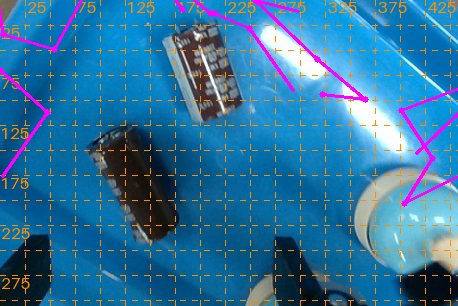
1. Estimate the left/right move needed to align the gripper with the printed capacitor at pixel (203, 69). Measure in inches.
0.7 inches right.
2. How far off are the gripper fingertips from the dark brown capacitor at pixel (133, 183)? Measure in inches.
1.8 inches.
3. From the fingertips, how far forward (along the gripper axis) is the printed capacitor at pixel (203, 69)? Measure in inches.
1.1 inches.
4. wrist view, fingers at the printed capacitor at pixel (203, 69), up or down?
Up.
